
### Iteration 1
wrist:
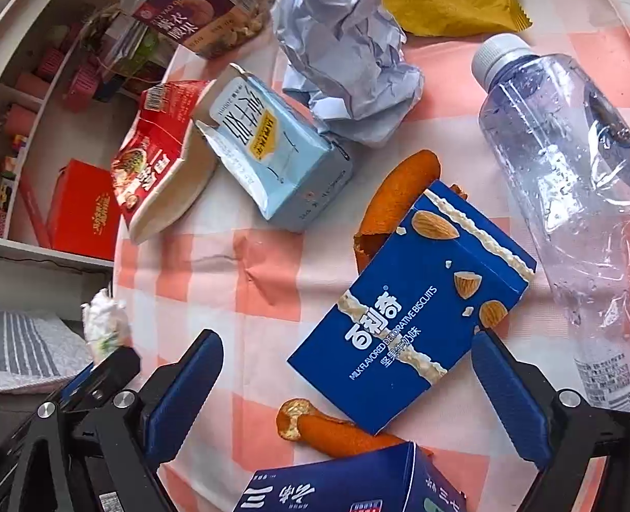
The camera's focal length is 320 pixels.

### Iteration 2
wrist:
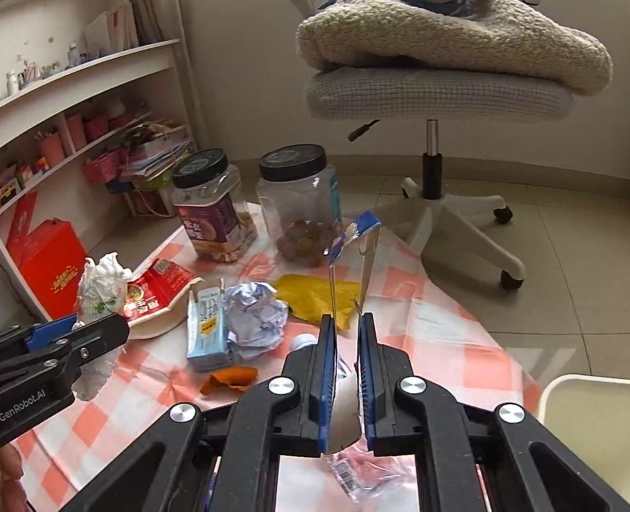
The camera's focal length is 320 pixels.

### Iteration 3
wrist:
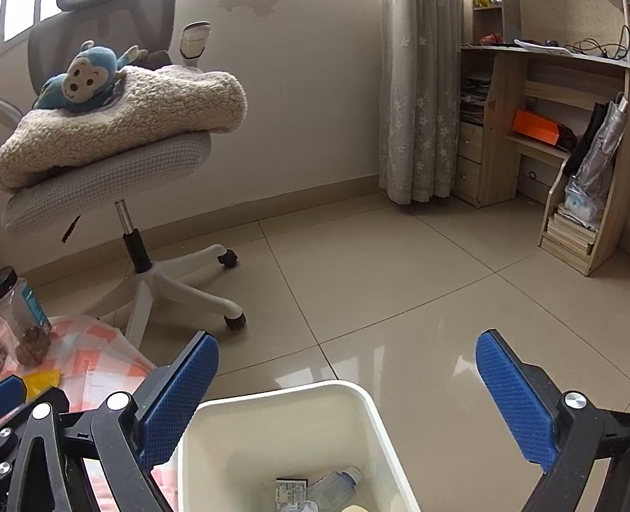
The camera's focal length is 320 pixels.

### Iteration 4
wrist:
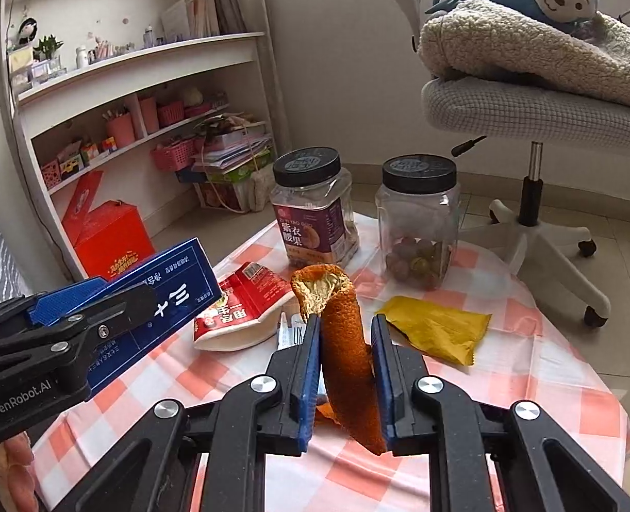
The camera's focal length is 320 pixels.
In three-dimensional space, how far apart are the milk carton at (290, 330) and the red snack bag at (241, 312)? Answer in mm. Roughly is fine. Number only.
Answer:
77
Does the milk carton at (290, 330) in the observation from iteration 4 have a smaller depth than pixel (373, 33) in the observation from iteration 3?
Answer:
Yes.
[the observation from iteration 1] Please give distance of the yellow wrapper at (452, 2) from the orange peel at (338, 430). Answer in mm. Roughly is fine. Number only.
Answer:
246
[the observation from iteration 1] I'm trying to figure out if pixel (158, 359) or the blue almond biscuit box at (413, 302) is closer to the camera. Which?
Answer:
blue almond biscuit box at (413, 302)
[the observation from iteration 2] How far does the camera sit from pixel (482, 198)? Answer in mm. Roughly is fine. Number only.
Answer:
831
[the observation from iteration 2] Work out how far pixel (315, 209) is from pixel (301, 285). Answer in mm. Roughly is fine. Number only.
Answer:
102
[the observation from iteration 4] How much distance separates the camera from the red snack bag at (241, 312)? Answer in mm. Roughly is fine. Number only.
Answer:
390
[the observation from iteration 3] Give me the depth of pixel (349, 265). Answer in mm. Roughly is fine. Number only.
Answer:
1012
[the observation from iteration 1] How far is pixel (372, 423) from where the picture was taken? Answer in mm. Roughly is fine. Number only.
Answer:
127
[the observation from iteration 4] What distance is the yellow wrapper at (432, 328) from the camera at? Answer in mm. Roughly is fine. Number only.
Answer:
332
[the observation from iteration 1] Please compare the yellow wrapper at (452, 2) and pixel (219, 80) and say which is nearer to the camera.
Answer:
yellow wrapper at (452, 2)
